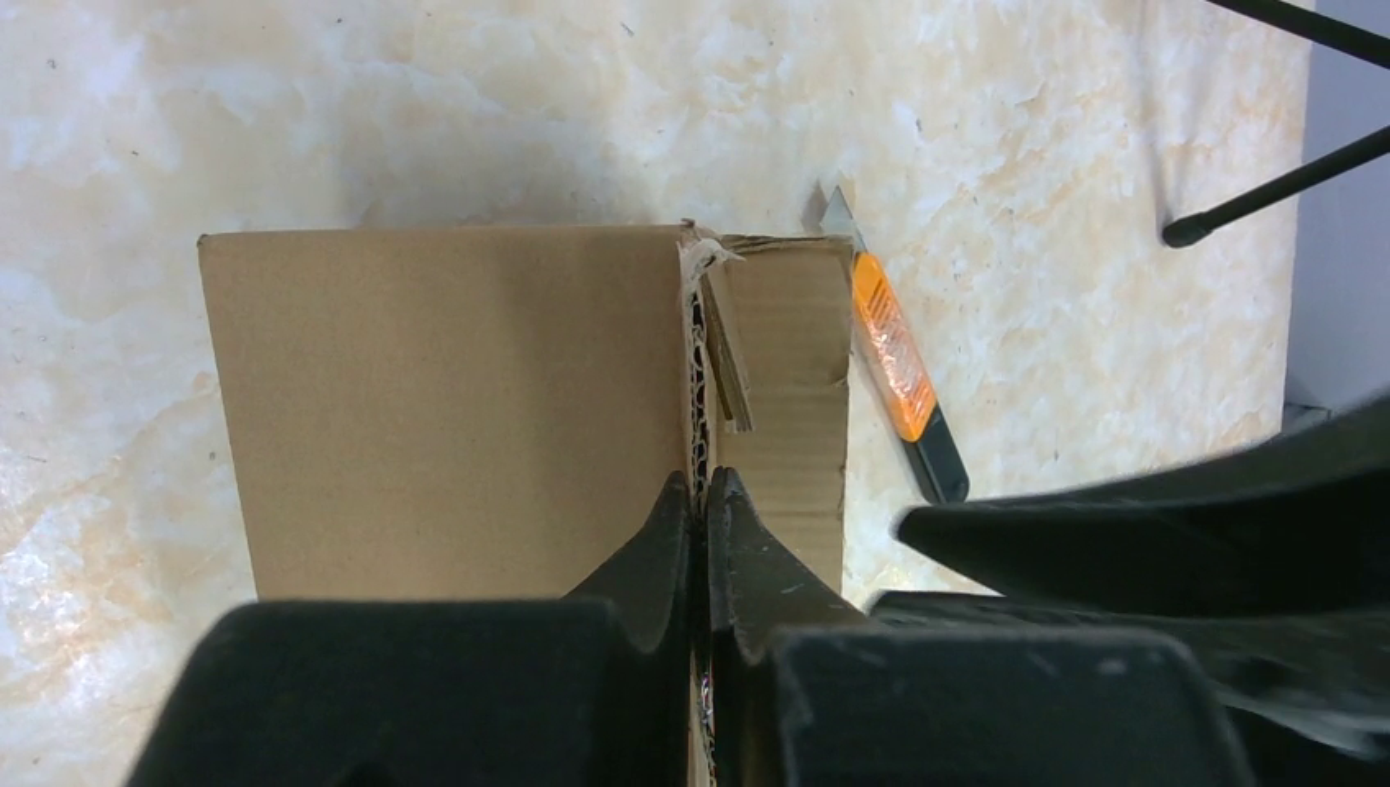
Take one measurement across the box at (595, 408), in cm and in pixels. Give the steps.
Physical span ~ 18.7 cm
Endpoints: (226, 419), (846, 402)
Span in the image = sqrt((846 - 226)**2 + (419 - 402)**2) = 620 px
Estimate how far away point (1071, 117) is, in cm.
40.4
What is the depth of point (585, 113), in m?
0.277
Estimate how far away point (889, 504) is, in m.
0.397
